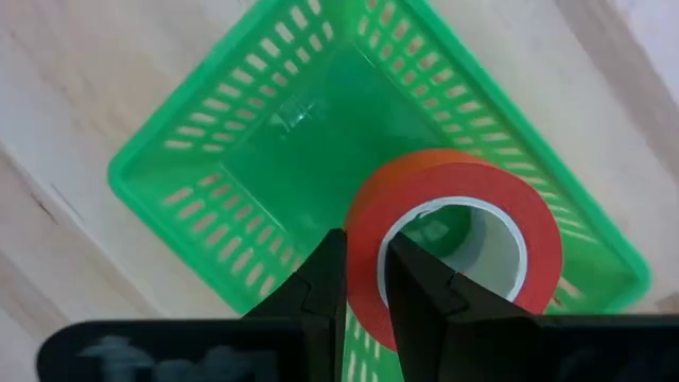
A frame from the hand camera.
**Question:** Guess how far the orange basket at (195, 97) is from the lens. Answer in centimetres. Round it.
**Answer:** No orange basket in view, so I can't say.

**Question:** Where in the image do you see the green basket, and how far from the camera (in centimetres)?
**Answer:** (265, 159), 16 cm

